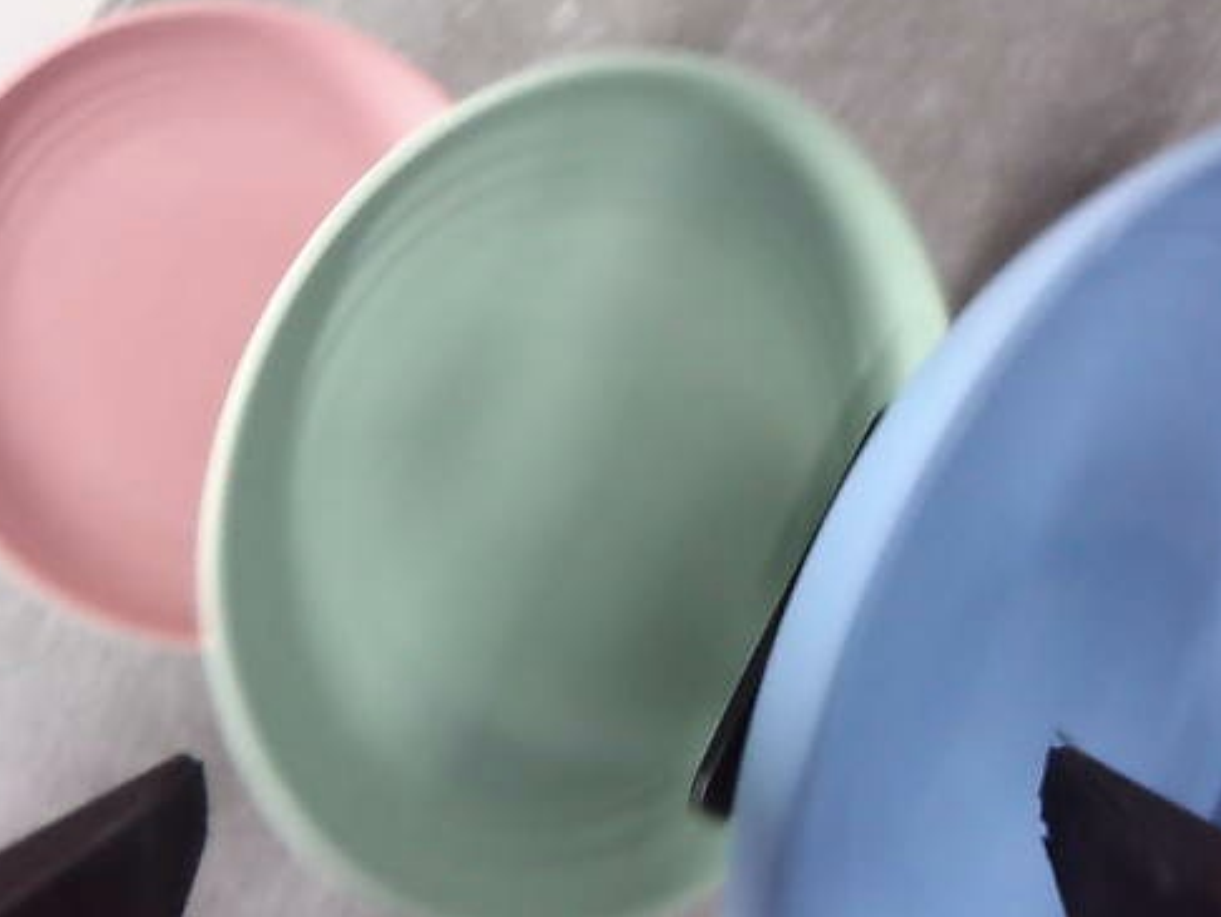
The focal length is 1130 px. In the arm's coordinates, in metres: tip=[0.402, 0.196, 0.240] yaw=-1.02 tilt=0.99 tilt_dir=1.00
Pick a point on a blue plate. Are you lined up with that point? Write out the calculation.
Blue plate: pixel (1114, 533)
Where the gripper would land, going straight down: (808, 859)
Offset right in the picture ~ 0.042 m
Offset up in the picture ~ 0.054 m
Picture right, in the arm's axes = (cos(yaw), sin(yaw)) = (cos(-1.02), sin(-1.02)) = (0.523, -0.852)
Picture up, in the arm's axes = (-sin(yaw), cos(yaw)) = (0.852, 0.523)
Move = offset right * picture right + offset up * picture up = 0.042 * (0.523, -0.852) + 0.054 * (0.852, 0.523) = (0.068, -0.008) m
Goal = tip + move = (0.402, 0.196) + (0.068, -0.008) = (0.470, 0.188) m
Length of the move = sqrt(0.068**2 + (-0.008)**2) = 0.068 m
Lined up (within 0.02 m)? 0.068 >= 0.02, so no
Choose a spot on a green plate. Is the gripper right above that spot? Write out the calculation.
Green plate: pixel (561, 383)
Where the gripper would land, going straight down: (808, 859)
Offset right in the picture ~ -0.063 m
Offset up in the picture ~ 0.115 m
Picture right, in the arm's axes = (cos(yaw), sin(yaw)) = (cos(-1.02), sin(-1.02)) = (0.523, -0.852)
Picture up, in the arm's axes = (-sin(yaw), cos(yaw)) = (0.852, 0.523)
Move = offset right * picture right + offset up * picture up = -0.063 * (0.523, -0.852) + 0.115 * (0.852, 0.523) = (0.065, 0.114) m
Goal = tip + move = (0.402, 0.196) + (0.065, 0.114) = (0.467, 0.310) m
Length of the move = sqrt(0.065**2 + 0.114**2) = 0.131 m
Lined up (within 0.02 m)? 0.131 >= 0.02, so no
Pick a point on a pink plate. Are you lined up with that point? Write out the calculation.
Pink plate: pixel (119, 212)
Where the gripper would land, going straight down: (808, 859)
Offset right in the picture ~ -0.216 m
Offset up in the picture ~ 0.218 m
Picture right, in the arm's axes = (cos(yaw), sin(yaw)) = (cos(-1.02), sin(-1.02)) = (0.523, -0.852)
Picture up, in the arm's axes = (-sin(yaw), cos(yaw)) = (0.852, 0.523)
Move = offset right * picture right + offset up * picture up = -0.216 * (0.523, -0.852) + 0.218 * (0.852, 0.523) = (0.073, 0.298) m
Goal = tip + move = (0.402, 0.196) + (0.073, 0.298) = (0.475, 0.494) m
Length of the move = sqrt(0.073**2 + 0.298**2) = 0.307 m
Lined up (within 0.02 m)? 0.307 >= 0.02, so no
